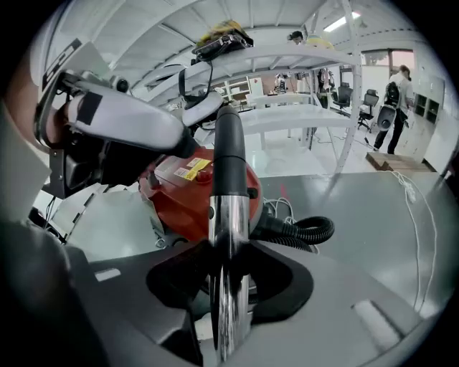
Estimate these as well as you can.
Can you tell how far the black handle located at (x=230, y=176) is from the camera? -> I'd say 3.7 inches.
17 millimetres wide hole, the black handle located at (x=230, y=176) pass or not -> No
